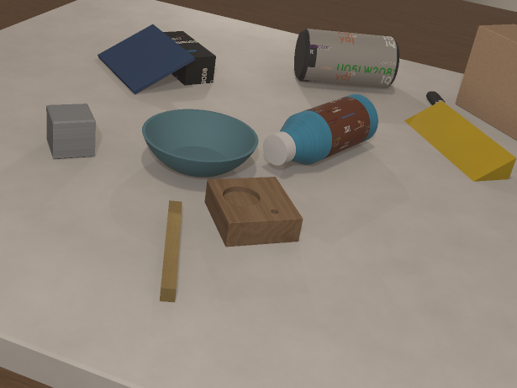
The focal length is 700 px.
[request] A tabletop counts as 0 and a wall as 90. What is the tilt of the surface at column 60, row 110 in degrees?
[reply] 0
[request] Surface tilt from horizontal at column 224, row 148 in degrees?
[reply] 37
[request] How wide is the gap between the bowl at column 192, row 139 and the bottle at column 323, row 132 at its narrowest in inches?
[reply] 0.3
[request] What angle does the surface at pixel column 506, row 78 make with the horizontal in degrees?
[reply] 90
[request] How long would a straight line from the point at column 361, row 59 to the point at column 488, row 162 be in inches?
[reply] 8.6
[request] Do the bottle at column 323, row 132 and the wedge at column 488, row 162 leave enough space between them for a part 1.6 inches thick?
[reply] Yes.
